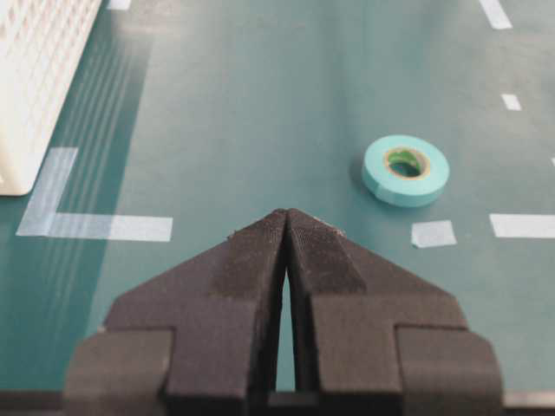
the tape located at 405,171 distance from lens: 36.9 cm
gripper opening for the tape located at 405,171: 5.5 cm
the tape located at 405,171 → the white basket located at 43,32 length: 24.6 cm
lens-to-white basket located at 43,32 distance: 33.7 cm
